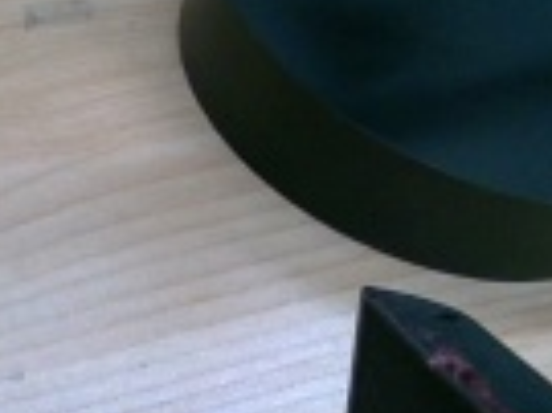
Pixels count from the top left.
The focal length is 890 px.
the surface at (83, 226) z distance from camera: 20.7cm
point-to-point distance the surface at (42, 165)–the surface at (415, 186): 8.8cm
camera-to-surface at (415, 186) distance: 21.8cm
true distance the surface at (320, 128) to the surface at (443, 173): 2.9cm
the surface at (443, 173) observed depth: 21.3cm
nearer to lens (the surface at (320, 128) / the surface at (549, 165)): the surface at (320, 128)
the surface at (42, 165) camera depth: 21.5cm
